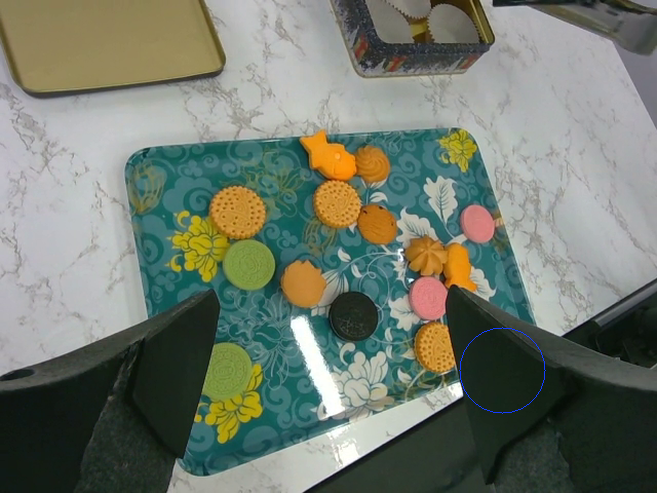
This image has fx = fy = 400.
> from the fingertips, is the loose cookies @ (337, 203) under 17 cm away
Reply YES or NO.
NO
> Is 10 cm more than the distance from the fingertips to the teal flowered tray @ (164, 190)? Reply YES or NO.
NO
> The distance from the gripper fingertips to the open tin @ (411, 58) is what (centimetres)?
roughly 38.6 cm
